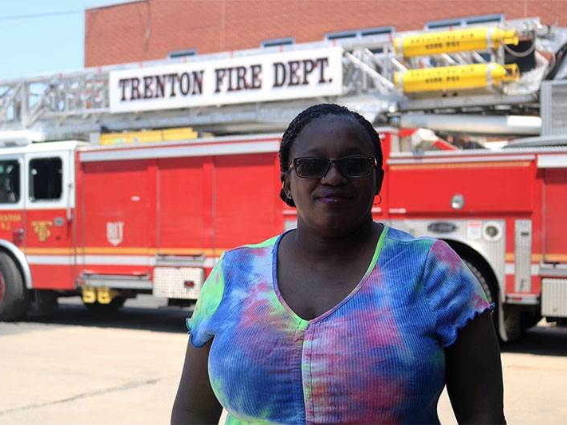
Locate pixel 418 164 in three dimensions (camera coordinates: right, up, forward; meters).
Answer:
(1.48, 0.52, 8.78)

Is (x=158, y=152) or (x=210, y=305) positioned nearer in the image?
(x=210, y=305)

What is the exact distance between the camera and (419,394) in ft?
5.60

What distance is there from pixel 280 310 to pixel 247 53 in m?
9.52

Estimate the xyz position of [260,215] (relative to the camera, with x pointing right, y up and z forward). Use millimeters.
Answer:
(-277, -38, 9623)

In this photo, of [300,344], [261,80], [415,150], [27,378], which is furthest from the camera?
[261,80]

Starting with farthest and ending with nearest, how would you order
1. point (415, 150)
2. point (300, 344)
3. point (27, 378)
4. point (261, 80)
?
1. point (261, 80)
2. point (415, 150)
3. point (27, 378)
4. point (300, 344)

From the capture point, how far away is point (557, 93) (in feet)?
28.7

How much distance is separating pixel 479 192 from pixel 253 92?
11.9 ft

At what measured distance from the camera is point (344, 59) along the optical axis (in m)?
10.5

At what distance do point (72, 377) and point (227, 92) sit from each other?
5087mm

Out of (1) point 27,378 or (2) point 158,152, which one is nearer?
(1) point 27,378

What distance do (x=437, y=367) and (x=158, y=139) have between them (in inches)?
371

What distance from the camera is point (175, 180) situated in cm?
1021

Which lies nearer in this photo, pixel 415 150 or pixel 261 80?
pixel 415 150

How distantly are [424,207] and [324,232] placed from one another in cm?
699

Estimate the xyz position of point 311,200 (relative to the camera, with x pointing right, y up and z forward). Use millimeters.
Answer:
(68, 29, 1953)

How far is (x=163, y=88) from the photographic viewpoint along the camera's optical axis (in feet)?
37.8

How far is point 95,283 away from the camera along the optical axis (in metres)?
10.8

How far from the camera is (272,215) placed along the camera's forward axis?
9558mm

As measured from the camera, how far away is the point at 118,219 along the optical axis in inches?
419

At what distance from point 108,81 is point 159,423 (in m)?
7.74

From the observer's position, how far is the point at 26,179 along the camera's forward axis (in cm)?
1132
